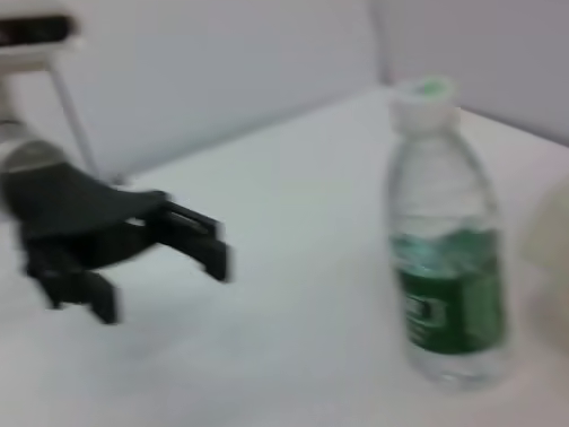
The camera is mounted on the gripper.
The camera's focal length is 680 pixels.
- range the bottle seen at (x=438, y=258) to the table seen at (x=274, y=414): 0.142 metres
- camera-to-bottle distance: 0.375 metres
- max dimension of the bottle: 0.185 metres
